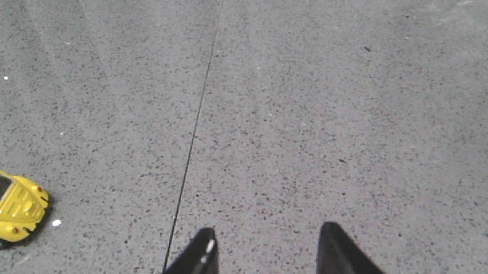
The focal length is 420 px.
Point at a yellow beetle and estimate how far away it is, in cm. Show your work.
Pixel: (23, 199)
Endpoints: (24, 178), (24, 238)
Size in pixels = 238 - 178 = 60 px
Actual size ≈ 4.2 cm
Depth = focal length · actual size / size in pixels = 420 · 4.2 / 60 = 29.4 cm
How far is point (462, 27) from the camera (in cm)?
49.4
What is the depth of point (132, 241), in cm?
27.7
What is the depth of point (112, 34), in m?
0.47
